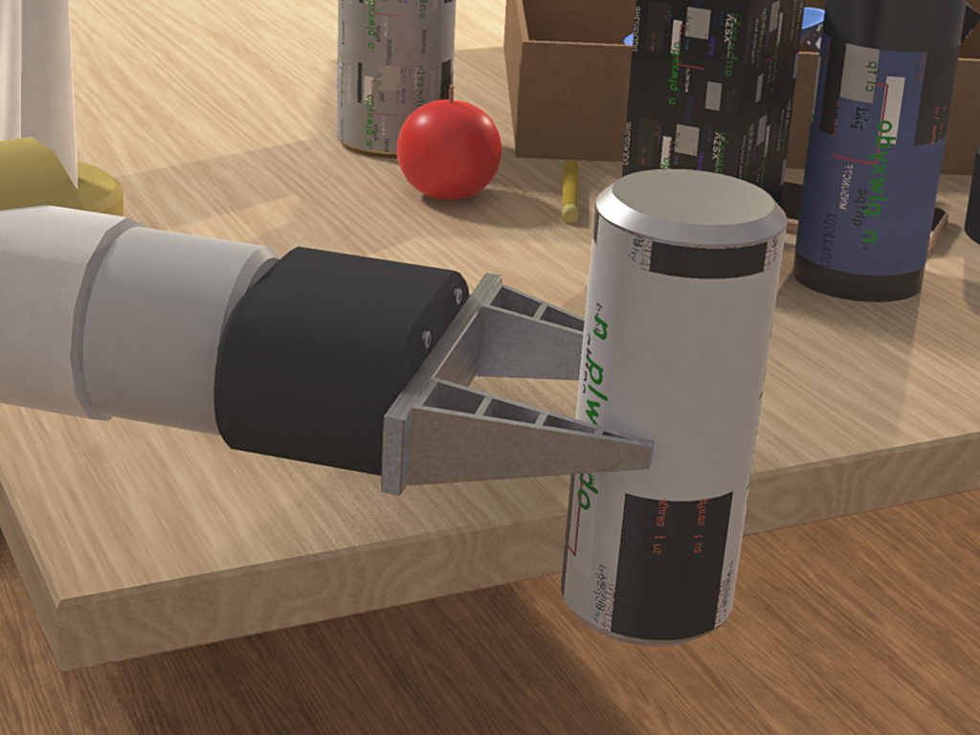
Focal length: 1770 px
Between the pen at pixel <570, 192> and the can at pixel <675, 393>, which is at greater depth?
The pen is further away.
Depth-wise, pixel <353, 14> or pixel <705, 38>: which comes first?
Pixel <705, 38> is nearer.
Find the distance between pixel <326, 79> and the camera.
About 1284mm.
